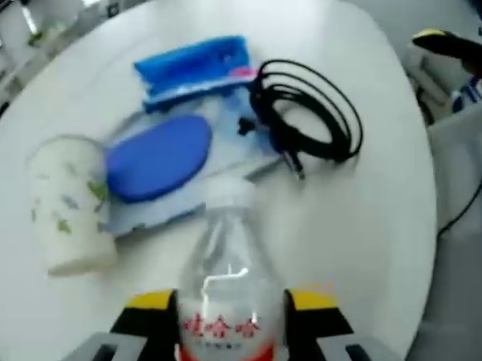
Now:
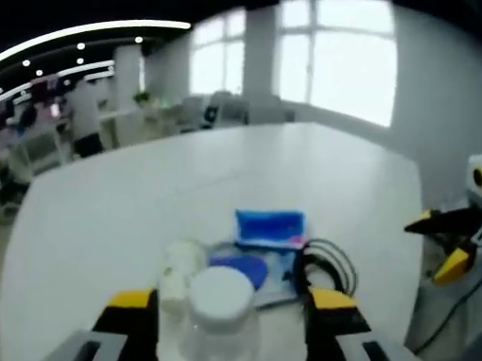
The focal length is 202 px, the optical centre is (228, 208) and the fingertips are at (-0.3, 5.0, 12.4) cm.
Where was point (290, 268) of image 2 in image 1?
[248, 112]
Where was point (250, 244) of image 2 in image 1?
[169, 97]
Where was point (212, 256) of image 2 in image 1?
[113, 144]
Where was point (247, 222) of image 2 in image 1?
[156, 73]
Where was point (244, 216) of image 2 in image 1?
[149, 67]
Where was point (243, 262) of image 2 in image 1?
[167, 128]
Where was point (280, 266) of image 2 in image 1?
[229, 113]
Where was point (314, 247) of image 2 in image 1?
[274, 74]
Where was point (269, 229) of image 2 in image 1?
[195, 69]
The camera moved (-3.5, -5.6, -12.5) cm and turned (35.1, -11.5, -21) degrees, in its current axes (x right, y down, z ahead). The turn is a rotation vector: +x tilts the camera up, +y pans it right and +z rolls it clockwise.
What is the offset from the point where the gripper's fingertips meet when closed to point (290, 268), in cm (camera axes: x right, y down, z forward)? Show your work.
In image 1: (248, 112)
Lens distortion: small
With the camera's turn undone = (248, 112) rotated by (-35.1, 11.5, 21) degrees = (298, 260)
Disparity in x = 298 − 290 = 8 px, too small to triangulate
Depth by eye ≈ 27.9 cm
Right of the camera ≈ 9.1 cm
Down from the camera ≈ 9.0 cm
Offset = (right, down, depth) − fingertips = (9.1, 9.0, 27.9) − (-0.3, 5.0, 12.4) = (9.4, 4.0, 15.5) cm
Between the fingers? no
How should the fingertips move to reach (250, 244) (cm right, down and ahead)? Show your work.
In image 1: (169, 97)
Lens distortion: too large to triangulate
Depth by eye ≈ 33.1 cm
Right of the camera = (x − centre x) × depth ÷ focal length = (250 − 228) × 33.1 ÷ 202 = 3.6 cm
Down from the camera = (y − centre y) × depth ÷ focal length = (244 − 208) × 33.1 ÷ 202 = 5.9 cm
Offset = (right, down, depth) − fingertips = (3.6, 5.9, 33.1) − (-0.3, 5.0, 12.4) = (3.9, 0.9, 20.7) cm
Between the fingers? no
